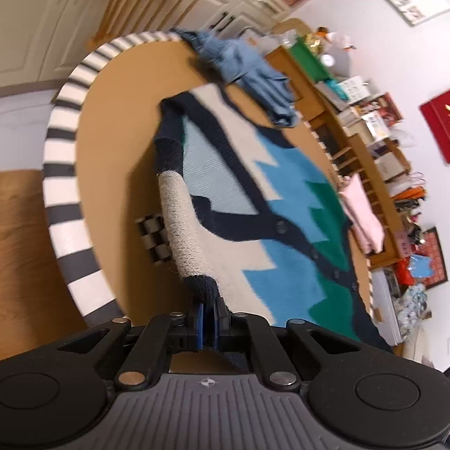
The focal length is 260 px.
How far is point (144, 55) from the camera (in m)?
0.363
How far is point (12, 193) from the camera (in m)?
0.429
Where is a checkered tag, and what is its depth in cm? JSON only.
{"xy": [152, 230], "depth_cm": 26.2}
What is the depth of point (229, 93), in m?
0.482
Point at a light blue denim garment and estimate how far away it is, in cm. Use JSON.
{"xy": [239, 64], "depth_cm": 45.0}
